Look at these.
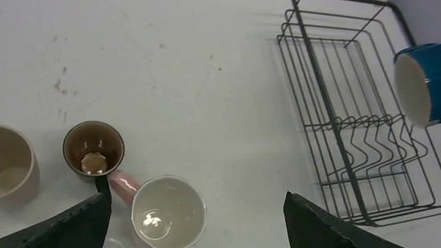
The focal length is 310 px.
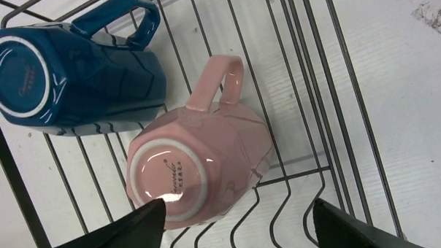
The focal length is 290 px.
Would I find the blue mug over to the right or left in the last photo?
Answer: left
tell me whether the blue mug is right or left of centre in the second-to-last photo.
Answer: right
